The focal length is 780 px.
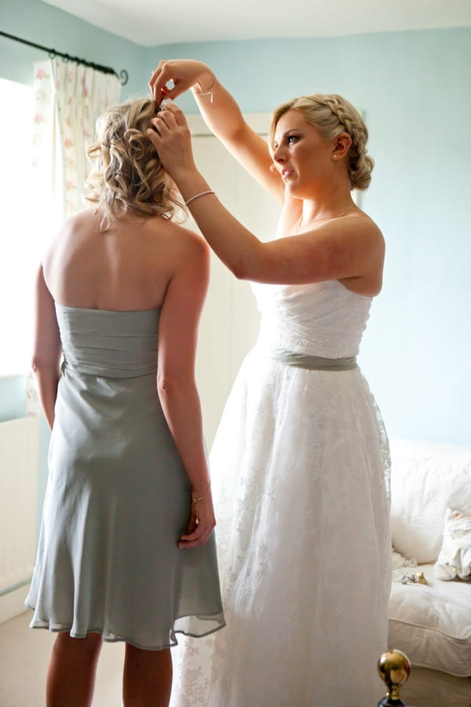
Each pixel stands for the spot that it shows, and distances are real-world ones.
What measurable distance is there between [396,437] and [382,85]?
1.71 meters

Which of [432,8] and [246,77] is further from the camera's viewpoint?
[246,77]

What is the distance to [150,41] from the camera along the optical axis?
408cm

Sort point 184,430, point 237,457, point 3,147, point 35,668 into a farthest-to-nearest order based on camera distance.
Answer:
point 3,147, point 35,668, point 237,457, point 184,430

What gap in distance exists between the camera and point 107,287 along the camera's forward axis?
1.66 meters

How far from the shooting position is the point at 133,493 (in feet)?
5.59

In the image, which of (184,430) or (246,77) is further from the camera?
(246,77)

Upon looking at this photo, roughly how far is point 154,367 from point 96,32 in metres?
2.60

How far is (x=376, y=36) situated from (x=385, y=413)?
1821mm

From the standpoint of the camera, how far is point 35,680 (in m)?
2.79

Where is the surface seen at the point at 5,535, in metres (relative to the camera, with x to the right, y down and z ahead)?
(-0.98, 0.77, 3.29)

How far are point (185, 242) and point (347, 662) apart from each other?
1117mm

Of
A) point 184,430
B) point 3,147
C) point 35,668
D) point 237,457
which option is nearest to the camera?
point 184,430

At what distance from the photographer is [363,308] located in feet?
6.57

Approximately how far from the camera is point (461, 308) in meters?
3.68

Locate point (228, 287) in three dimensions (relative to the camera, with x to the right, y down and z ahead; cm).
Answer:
(-4, -35, 420)

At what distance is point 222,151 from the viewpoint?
13.5 feet

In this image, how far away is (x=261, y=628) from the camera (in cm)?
191

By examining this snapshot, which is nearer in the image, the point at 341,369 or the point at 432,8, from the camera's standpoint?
the point at 341,369

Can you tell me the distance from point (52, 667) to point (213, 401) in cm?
255

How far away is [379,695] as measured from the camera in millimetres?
1993

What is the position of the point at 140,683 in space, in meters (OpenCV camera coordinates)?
(-0.22, 0.77, 1.82)

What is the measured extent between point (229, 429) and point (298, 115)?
2.78 feet
